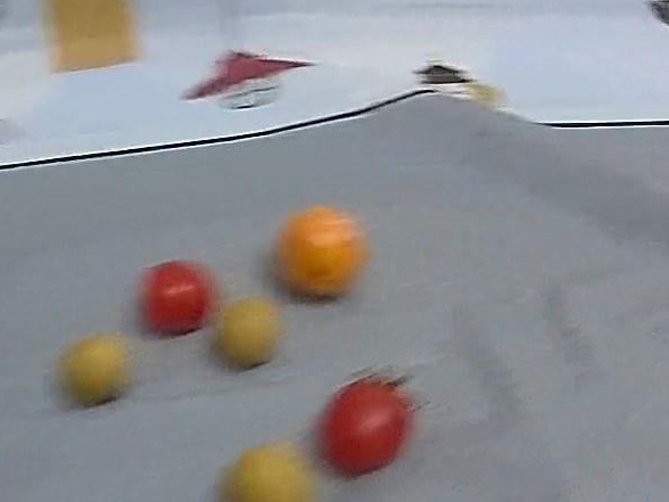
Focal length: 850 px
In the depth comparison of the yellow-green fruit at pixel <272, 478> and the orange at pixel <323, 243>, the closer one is the yellow-green fruit.
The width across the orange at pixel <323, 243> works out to 0.038 meters.
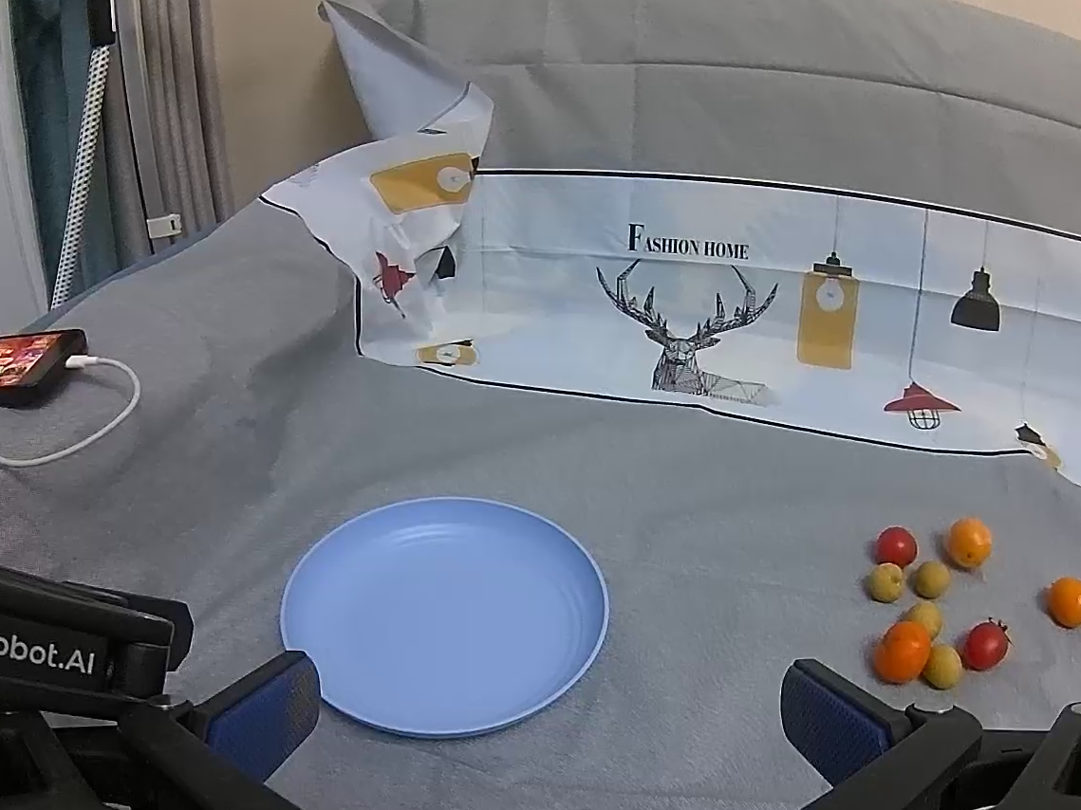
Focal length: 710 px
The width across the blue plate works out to 0.196 meters.
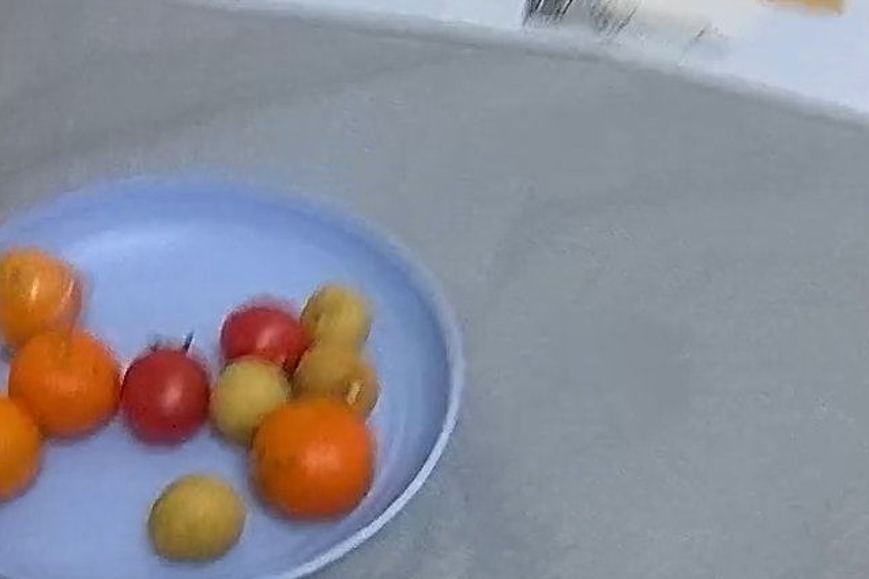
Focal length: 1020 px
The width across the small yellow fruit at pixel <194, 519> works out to 0.029 meters.
